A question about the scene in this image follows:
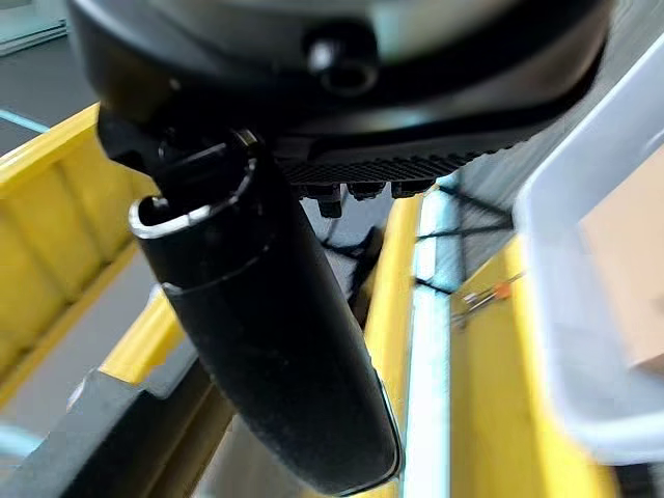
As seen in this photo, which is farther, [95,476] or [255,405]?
[95,476]

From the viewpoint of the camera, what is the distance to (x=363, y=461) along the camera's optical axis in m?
0.086

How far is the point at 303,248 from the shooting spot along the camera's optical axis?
0.209 feet

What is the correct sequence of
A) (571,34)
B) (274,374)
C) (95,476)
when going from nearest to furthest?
(571,34) < (274,374) < (95,476)

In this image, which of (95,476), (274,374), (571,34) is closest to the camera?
(571,34)

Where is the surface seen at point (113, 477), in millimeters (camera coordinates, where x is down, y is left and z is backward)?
(108, 107, -152)

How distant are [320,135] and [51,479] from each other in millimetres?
194

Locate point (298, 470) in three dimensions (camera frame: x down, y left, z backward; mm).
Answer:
(58, 9, -86)

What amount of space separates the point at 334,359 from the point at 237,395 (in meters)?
0.023

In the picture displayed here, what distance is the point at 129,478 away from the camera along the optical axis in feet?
0.517

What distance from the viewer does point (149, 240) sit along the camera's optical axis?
0.181 ft

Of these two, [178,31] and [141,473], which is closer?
[178,31]

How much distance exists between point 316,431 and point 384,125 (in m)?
0.071

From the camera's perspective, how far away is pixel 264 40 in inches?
1.78

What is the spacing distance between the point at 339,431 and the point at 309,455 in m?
0.011

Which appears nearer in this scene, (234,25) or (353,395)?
(234,25)

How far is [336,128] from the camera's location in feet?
0.182

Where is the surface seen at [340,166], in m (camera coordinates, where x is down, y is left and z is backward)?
(-0.020, -0.002, -0.068)

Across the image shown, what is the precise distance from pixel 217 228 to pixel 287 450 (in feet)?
0.198

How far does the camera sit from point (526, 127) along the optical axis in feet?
0.181

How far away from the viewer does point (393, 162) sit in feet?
0.216

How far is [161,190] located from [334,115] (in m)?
0.035

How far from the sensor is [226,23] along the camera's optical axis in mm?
44
